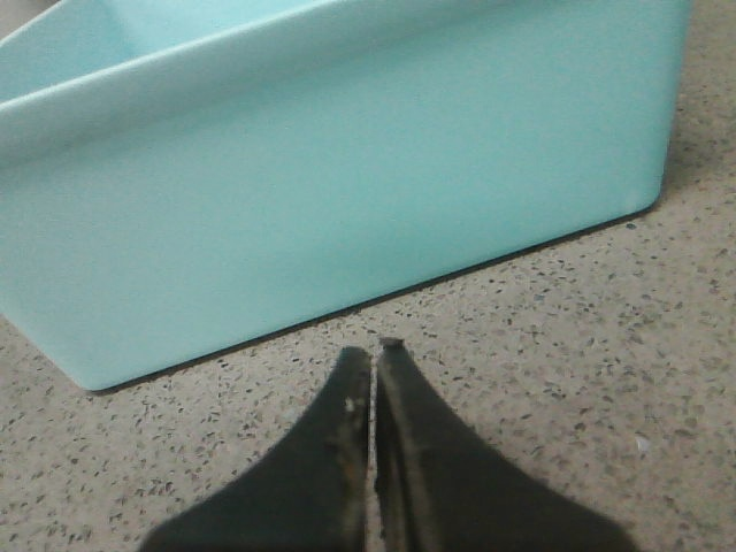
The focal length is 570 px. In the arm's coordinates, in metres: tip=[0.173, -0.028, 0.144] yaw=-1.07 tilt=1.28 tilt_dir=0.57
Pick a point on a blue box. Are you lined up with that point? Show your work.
Blue box: pixel (345, 183)
Spot straight below the gripper: (399, 519)
Error right in the picture: about -0.004 m
Error up in the picture: about 0.075 m
Picture right, in the arm's axes = (cos(yaw), sin(yaw)) = (cos(-1.07), sin(-1.07)) = (0.480, -0.877)
Picture up, in the arm's axes = (-sin(yaw), cos(yaw)) = (0.877, 0.480)
Move = error right * picture right + error up * picture up = -0.004 * (0.480, -0.877) + 0.075 * (0.877, 0.480) = (0.064, 0.040) m
Target = tip + move = (0.173, -0.028) + (0.064, 0.040) = (0.237, 0.012) m
Length of the move = sqrt(0.064^2 + 0.040^2) = 0.075 m
Lined up (within 0.02 m)? 0.075 >= 0.02, so no
